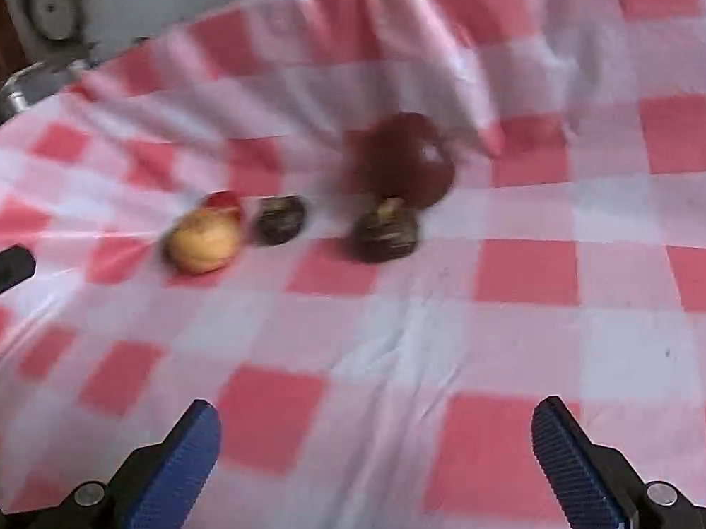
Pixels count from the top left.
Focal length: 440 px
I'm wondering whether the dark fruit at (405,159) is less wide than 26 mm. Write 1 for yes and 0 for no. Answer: 0
